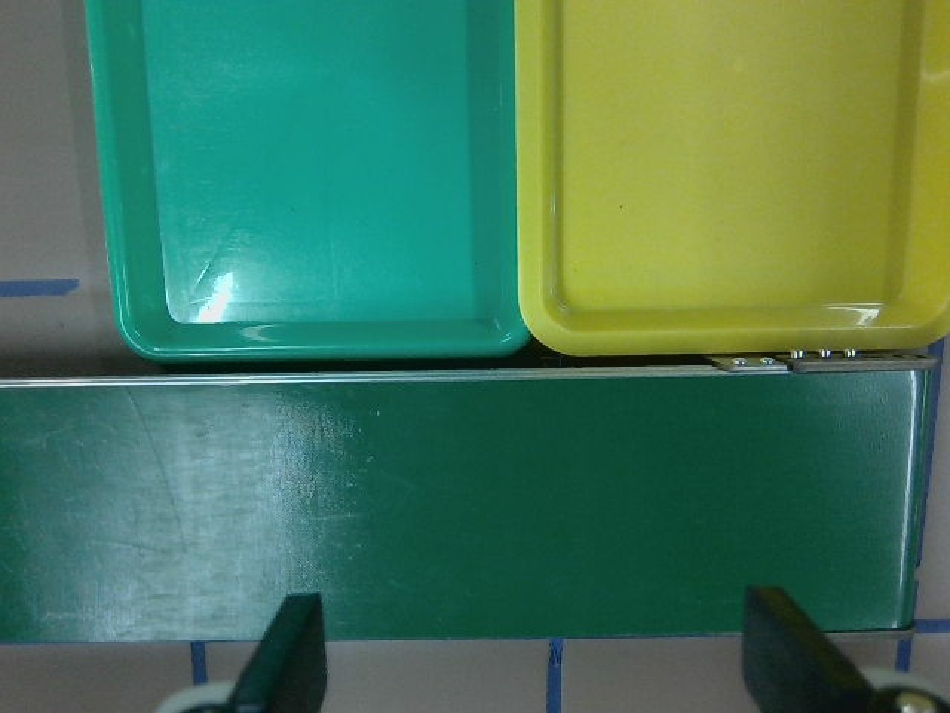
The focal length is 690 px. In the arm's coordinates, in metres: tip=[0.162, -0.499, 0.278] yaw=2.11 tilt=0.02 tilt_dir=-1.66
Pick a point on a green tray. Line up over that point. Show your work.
Green tray: pixel (308, 155)
Going straight down, the gripper lands at: (506, 423)
Offset right in the picture ≈ -0.116 m
Offset up in the picture ≈ 0.155 m
Picture right, in the arm's axes = (cos(yaw), sin(yaw)) = (cos(2.11), sin(2.11)) = (-0.513, 0.858)
Picture up, in the arm's axes = (-sin(yaw), cos(yaw)) = (-0.858, -0.513)
Move = offset right · picture right + offset up · picture up = -0.116 · (-0.513, 0.858) + 0.155 · (-0.858, -0.513) = (-0.073, -0.179) m
New position = tip + move = (0.162, -0.499) + (-0.073, -0.179) = (0.089, -0.678) m
Distance to move = √((-0.073)² + (-0.179)²) = 0.193 m
Lined up before the move (within 0.02 m)? 0.193 ≥ 0.02, so no
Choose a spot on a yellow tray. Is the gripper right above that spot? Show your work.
Yellow tray: pixel (734, 162)
Going straight down, the gripper lands at: (506, 423)
Offset right in the picture ≈ 0.141 m
Offset up in the picture ≈ 0.145 m
Picture right, in the arm's axes = (cos(yaw), sin(yaw)) = (cos(2.11), sin(2.11)) = (-0.513, 0.858)
Picture up, in the arm's axes = (-sin(yaw), cos(yaw)) = (-0.858, -0.513)
Move = offset right · picture right + offset up · picture up = 0.141 · (-0.513, 0.858) + 0.145 · (-0.858, -0.513) = (-0.197, 0.047) m
New position = tip + move = (0.162, -0.499) + (-0.197, 0.047) = (-0.035, -0.452) m
Distance to move = √((-0.197)² + 0.047²) = 0.203 m
Lined up (within 0.02 m)? 0.203 ≥ 0.02, so no
